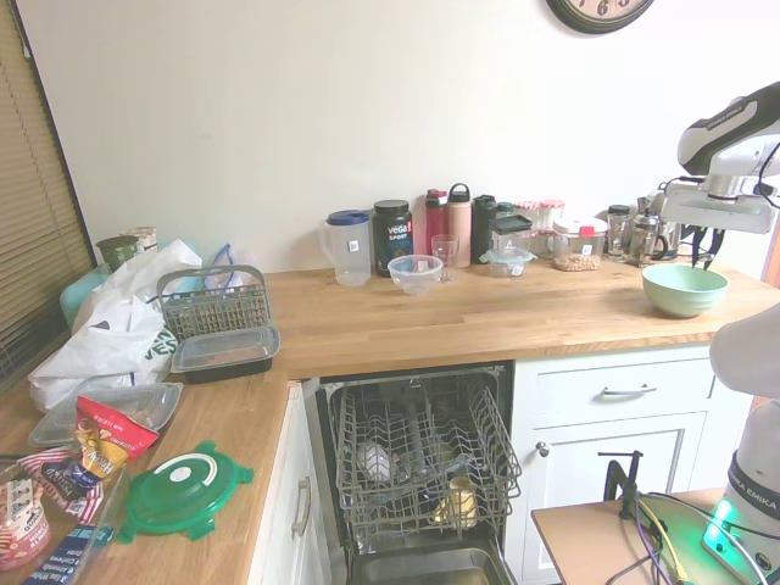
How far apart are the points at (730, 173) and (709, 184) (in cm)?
10.5
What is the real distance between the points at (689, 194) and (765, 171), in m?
0.160
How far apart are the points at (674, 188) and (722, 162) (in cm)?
17.0
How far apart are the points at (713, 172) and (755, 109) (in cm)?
16.2
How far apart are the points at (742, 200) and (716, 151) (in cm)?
21.0
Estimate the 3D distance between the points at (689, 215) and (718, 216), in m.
0.051
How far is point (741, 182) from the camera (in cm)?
91.8
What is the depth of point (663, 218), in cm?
102.6
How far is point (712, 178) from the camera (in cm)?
94.1
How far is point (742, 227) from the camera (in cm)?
96.6
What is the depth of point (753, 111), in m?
0.705
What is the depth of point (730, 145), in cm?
76.9
